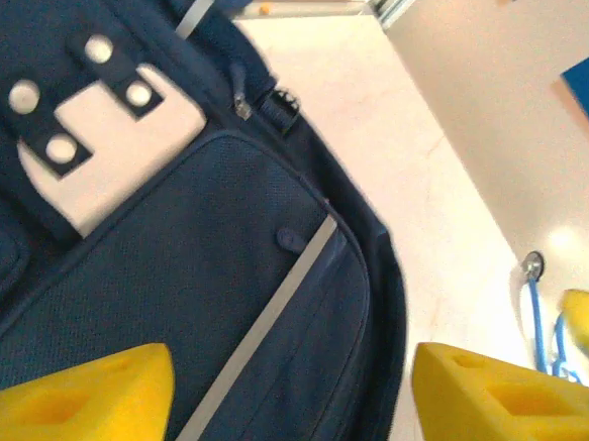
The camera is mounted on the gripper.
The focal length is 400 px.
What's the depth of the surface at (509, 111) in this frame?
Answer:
Roughly 55.0 centimetres.
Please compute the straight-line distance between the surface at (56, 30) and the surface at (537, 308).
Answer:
Roughly 58.2 centimetres in a straight line.
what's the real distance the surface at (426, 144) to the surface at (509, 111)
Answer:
Roughly 13.9 centimetres in a straight line.
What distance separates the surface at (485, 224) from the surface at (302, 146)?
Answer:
Roughly 32.6 centimetres.
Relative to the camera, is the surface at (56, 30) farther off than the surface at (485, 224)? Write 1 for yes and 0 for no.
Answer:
0
